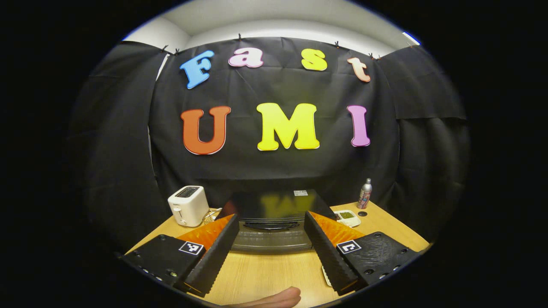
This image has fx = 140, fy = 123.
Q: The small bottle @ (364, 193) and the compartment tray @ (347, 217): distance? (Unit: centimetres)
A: 15.0 centimetres.
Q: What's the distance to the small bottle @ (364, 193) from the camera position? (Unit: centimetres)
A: 50.7 centimetres.
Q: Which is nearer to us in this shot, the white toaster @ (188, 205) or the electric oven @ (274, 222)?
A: The electric oven.
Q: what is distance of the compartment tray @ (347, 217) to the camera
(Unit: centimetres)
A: 46.3 centimetres.
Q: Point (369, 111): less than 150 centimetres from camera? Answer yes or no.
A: Yes.
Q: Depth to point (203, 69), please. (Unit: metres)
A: 0.585 metres.
